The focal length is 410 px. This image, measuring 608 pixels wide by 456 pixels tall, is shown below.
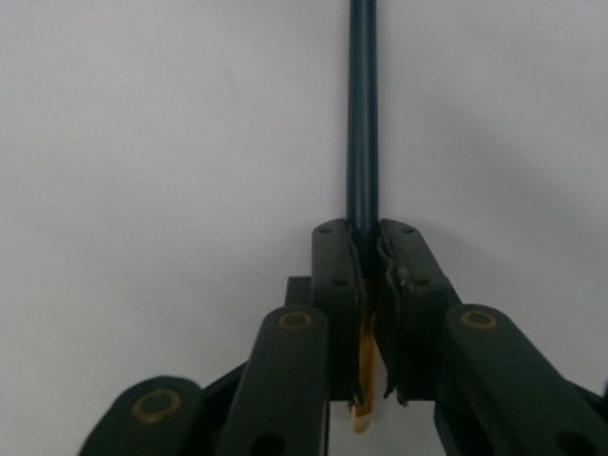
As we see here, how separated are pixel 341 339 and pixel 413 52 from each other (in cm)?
7.7

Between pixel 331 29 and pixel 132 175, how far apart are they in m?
0.066

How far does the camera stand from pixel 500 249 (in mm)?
107

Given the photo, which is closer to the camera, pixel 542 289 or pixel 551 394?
pixel 551 394

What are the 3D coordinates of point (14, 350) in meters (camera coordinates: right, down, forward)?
(-0.080, 0.034, 0.119)

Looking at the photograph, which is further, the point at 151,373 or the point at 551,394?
the point at 151,373

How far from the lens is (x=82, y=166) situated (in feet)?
0.376

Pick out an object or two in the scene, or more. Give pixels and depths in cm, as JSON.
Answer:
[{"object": "thin dark rod", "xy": [361, 114], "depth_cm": 10.3}]

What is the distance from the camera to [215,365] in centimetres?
11.5

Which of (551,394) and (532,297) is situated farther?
(532,297)

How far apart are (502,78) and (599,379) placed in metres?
0.085

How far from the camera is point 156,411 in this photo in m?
0.053

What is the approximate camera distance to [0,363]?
11.9 centimetres

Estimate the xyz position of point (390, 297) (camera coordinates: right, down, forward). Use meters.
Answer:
(0.016, 0.013, 0.075)

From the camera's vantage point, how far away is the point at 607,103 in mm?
103

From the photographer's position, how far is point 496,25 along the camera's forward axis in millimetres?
104

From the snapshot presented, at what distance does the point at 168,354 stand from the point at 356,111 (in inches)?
3.26

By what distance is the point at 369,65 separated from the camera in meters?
0.103
